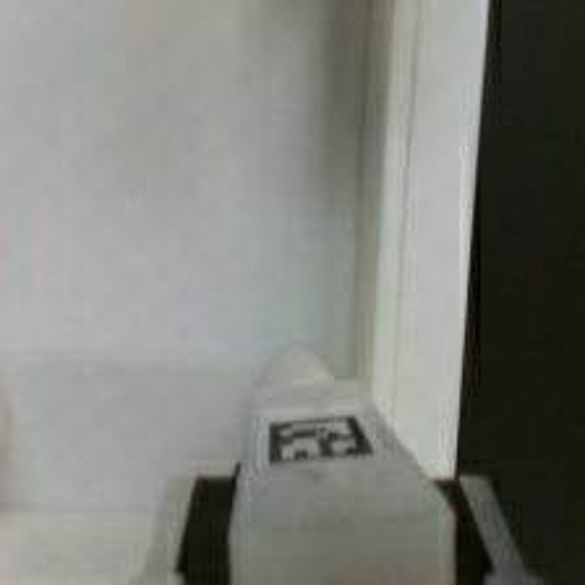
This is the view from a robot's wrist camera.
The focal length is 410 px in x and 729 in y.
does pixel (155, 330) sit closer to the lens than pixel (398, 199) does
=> no
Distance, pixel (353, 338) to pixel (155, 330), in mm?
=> 70
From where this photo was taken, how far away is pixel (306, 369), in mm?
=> 145
